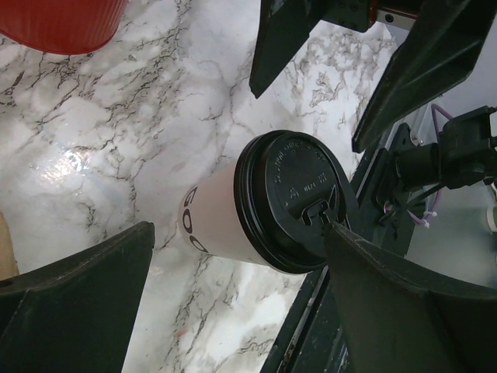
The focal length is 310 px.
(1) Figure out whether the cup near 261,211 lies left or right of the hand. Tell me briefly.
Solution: To bring the tool in line with the cup near 261,211, nudge it right.
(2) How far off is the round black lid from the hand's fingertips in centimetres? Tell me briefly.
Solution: The round black lid lies roughly 3.8 cm from the fingertips.
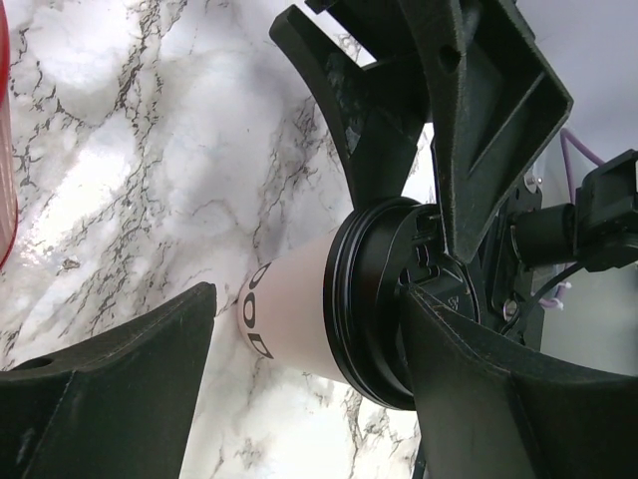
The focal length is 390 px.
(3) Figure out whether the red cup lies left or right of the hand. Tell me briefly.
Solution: To bring the tool in line with the red cup, nudge it left.
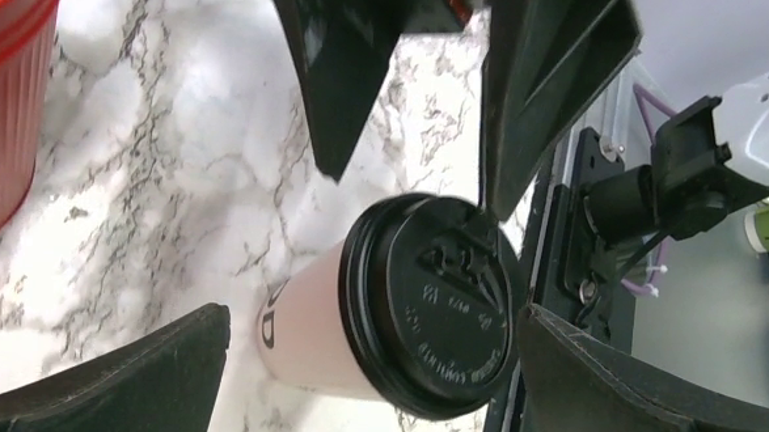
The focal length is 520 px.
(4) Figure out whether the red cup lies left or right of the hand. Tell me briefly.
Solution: To bring the tool in line with the red cup, nudge it left.
